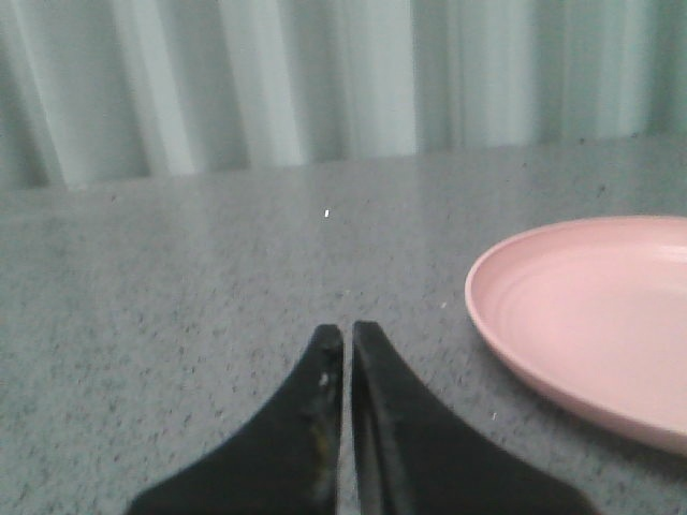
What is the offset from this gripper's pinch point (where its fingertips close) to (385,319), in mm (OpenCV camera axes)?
(24, 14, 186)

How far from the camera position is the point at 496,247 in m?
0.31

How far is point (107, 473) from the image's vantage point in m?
0.21

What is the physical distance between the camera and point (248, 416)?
0.776 ft

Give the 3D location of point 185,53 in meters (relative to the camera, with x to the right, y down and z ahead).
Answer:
(-0.204, -0.235, 0.684)

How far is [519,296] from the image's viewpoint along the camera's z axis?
29.3 centimetres

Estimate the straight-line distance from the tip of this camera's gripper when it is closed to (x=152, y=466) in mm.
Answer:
138

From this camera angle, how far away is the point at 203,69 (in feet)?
2.27

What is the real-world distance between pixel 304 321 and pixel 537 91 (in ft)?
1.64

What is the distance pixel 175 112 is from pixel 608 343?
61.0cm

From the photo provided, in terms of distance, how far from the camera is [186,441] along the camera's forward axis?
0.741ft

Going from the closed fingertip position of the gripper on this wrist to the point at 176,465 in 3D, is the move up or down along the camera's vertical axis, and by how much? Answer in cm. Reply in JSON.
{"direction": "down", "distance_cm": 5.9}

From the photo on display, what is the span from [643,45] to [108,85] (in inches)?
26.24

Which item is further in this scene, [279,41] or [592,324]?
[279,41]

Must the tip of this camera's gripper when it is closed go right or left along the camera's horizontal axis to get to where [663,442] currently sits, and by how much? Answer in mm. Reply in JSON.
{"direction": "right", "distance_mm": 108}

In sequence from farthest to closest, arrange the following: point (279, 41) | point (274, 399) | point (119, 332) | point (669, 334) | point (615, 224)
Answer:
point (279, 41)
point (615, 224)
point (119, 332)
point (669, 334)
point (274, 399)

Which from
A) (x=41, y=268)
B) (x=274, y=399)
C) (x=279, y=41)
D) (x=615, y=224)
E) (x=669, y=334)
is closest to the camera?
(x=274, y=399)

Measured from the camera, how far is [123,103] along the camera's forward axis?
70.5 centimetres

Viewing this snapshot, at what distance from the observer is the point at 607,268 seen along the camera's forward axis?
320 millimetres

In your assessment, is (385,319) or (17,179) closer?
(385,319)

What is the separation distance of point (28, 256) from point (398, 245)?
12.12 inches

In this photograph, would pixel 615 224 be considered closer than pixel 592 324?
No

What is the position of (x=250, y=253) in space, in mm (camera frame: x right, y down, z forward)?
(-73, 14, 411)

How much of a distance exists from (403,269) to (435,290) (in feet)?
0.12

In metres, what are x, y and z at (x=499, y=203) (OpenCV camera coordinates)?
(0.138, -0.029, 0.470)

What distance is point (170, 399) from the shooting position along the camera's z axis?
25.3 cm

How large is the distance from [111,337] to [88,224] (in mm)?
238
